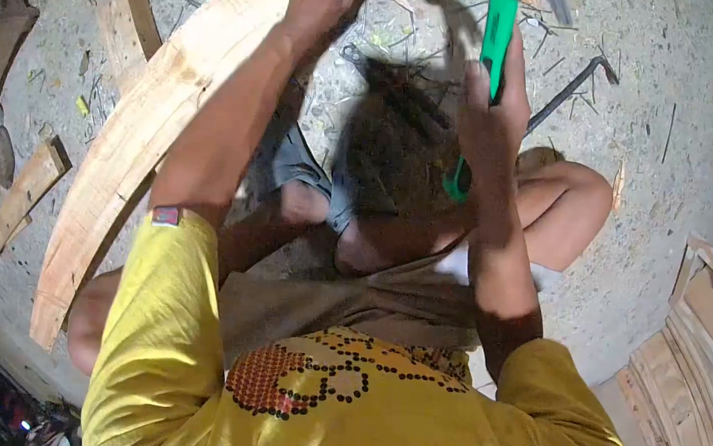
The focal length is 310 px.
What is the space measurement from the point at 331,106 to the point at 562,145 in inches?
19.29

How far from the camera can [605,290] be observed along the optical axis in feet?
2.551

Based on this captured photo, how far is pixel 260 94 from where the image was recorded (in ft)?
0.954

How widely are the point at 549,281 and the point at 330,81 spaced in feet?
2.492

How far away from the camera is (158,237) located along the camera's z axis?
206 mm

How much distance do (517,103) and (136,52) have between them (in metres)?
0.558

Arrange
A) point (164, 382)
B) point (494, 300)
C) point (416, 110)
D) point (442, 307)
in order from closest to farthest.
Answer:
point (164, 382), point (494, 300), point (442, 307), point (416, 110)

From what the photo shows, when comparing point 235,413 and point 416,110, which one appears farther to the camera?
point 416,110

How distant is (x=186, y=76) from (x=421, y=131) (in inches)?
15.71

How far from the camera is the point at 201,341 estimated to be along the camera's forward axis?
194 millimetres

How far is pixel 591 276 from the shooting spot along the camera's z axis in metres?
0.733

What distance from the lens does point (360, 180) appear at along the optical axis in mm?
492

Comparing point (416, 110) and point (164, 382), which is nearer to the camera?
point (164, 382)

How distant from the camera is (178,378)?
0.162 metres

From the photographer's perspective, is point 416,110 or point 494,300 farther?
point 416,110

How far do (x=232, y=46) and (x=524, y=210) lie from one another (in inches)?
18.94

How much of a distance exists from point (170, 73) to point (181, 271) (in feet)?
1.120

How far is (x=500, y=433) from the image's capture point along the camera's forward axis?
0.184 m

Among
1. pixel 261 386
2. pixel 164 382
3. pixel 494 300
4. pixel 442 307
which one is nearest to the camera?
pixel 164 382

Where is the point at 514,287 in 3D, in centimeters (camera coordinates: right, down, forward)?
(19.0, 7.6, 32.9)

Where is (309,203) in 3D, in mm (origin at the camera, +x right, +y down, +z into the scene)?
(-76, -31, 491)

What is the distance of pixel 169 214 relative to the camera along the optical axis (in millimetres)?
218

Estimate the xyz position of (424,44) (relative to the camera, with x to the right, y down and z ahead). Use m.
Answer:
(0.114, -0.306, 0.455)
